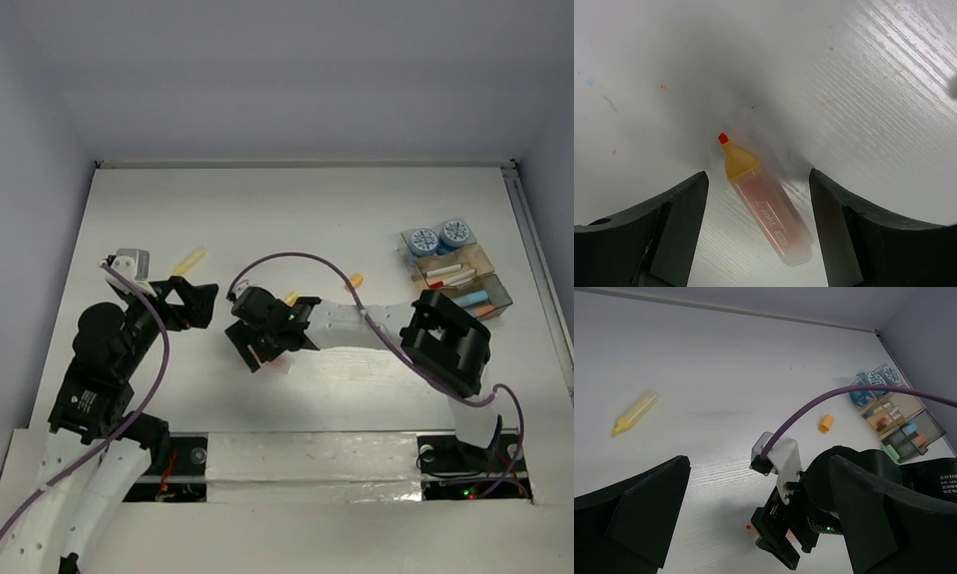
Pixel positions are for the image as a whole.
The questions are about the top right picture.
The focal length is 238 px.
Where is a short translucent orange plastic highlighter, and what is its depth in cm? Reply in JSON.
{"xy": [764, 206], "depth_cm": 15.6}
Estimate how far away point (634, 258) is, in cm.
6.7
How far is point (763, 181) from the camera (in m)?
0.152
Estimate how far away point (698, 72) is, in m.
0.137
